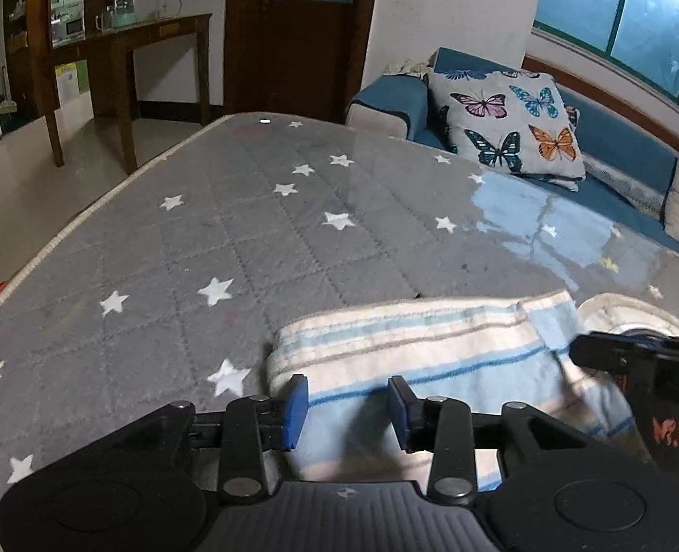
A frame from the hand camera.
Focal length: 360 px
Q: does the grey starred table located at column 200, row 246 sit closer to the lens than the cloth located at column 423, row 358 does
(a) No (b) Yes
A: a
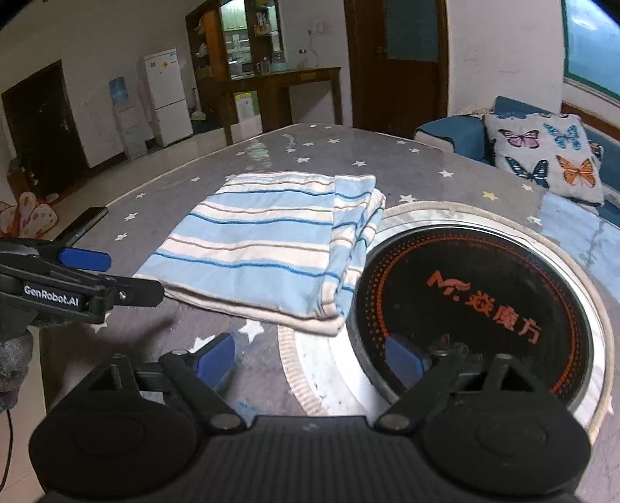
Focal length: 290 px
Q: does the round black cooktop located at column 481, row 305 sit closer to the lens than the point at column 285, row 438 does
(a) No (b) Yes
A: a
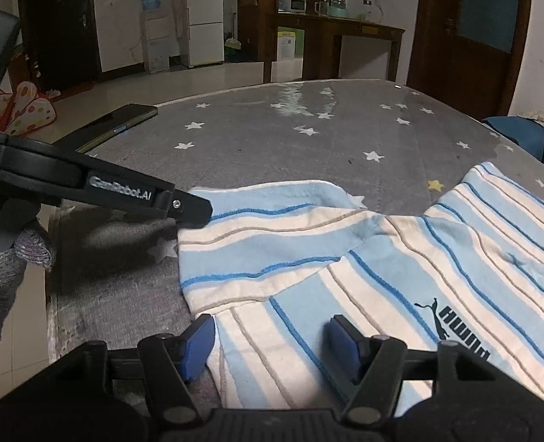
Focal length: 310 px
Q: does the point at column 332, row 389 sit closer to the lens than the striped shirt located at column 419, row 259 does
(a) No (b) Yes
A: b
